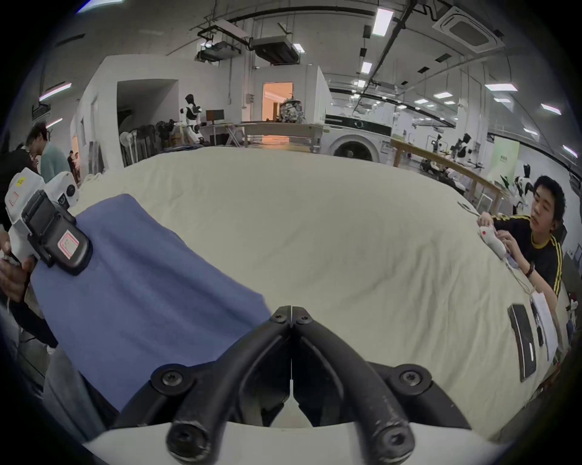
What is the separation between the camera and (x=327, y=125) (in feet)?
4.08

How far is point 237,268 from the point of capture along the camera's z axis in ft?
0.70

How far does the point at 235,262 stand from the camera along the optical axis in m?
0.22

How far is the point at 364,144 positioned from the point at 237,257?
1465 millimetres

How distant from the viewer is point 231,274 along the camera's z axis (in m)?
0.20

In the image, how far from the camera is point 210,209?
32.7 cm

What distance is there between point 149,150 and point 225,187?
5.12 meters

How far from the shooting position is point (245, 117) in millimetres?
5112

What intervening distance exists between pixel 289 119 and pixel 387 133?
0.92 meters

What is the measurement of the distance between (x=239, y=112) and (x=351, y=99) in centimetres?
429.6

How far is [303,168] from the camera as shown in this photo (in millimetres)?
614

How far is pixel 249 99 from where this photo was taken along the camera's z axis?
4879 millimetres

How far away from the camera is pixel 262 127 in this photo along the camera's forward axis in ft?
4.82

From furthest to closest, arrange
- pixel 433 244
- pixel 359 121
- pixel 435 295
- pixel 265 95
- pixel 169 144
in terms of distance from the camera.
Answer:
pixel 265 95
pixel 169 144
pixel 359 121
pixel 433 244
pixel 435 295

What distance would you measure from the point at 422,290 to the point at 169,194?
56.7 cm

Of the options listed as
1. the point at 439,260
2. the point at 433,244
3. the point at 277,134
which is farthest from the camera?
the point at 277,134

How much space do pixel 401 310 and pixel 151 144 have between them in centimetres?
558.3

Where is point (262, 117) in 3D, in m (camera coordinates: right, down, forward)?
(-1.049, -4.347, 5.499)

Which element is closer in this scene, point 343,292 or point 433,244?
point 343,292

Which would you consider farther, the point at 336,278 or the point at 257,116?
the point at 257,116

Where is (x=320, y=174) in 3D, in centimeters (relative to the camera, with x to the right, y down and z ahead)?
(10.2, -20.0, 56.1)

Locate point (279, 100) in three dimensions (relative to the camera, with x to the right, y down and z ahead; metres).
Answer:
(-0.424, -4.869, 5.116)

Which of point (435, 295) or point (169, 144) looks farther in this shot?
point (169, 144)
